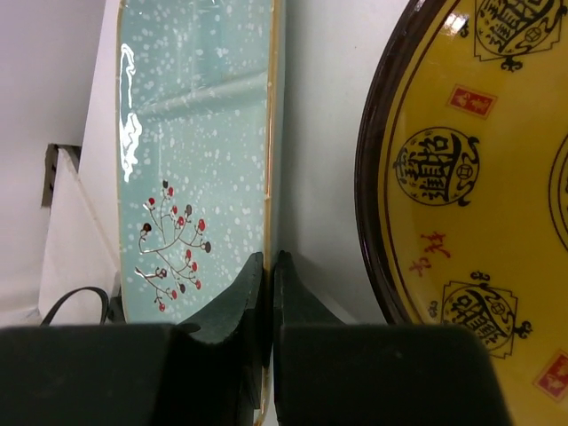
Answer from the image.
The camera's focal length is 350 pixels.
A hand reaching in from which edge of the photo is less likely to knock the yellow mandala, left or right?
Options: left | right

left

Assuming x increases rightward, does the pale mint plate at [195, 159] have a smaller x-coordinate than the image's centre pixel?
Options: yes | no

yes

